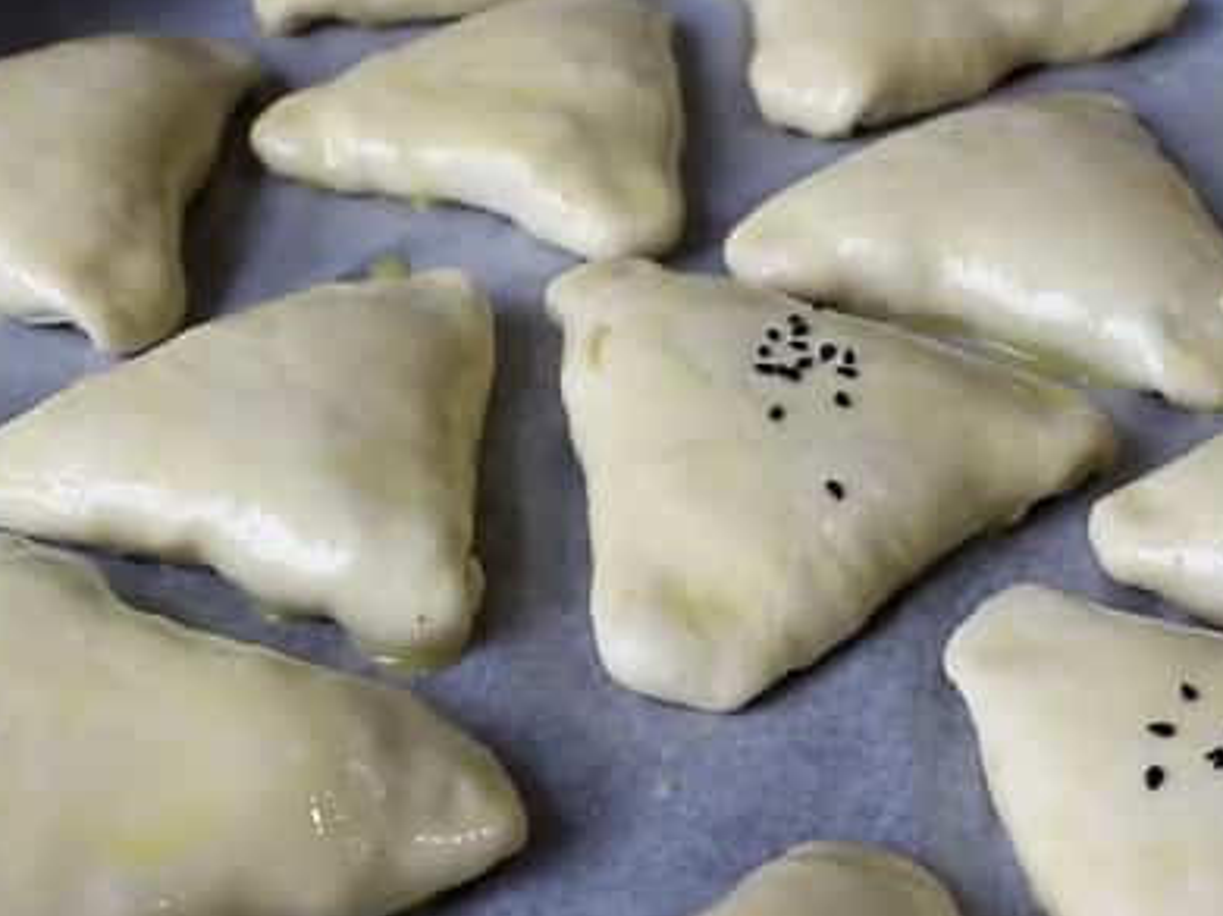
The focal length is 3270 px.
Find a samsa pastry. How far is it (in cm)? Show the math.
Location: (782, 468)
Opposite edges: (587, 487), (1108, 443)
Size in the image = √((1108 - 587)² + (487 - 443)²) = 523 px
Physical size ≈ 9.0 cm
Depth = focal length · physical size / size in the image = 3270 · 9.0 / 523 = 56.3 cm
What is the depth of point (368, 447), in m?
0.564
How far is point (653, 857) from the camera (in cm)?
51.7
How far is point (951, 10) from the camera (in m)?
0.664
